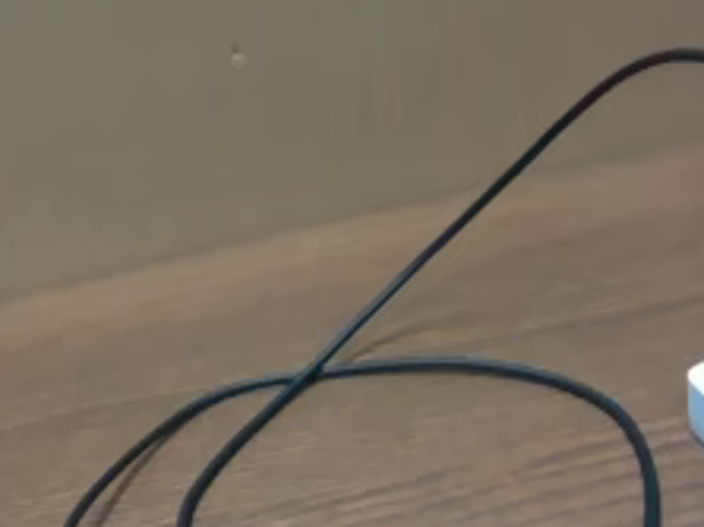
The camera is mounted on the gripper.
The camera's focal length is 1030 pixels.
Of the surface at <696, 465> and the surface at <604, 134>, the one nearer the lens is the surface at <696, 465>.
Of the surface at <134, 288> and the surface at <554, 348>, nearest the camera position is the surface at <554, 348>.
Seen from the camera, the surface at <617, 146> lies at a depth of 25.3 inches.
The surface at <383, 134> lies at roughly 24.4 inches from the camera.
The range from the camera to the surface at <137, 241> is 24.5 inches.
